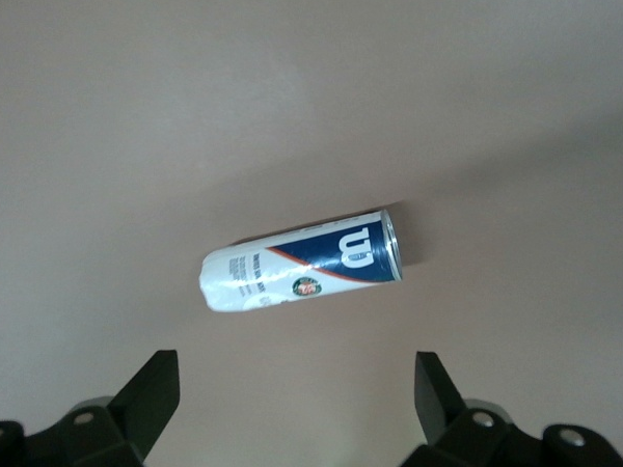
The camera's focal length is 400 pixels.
Input: Say whether the can at (350, 253) is less than 4 in from the pincer tips. True or false?
Output: False.
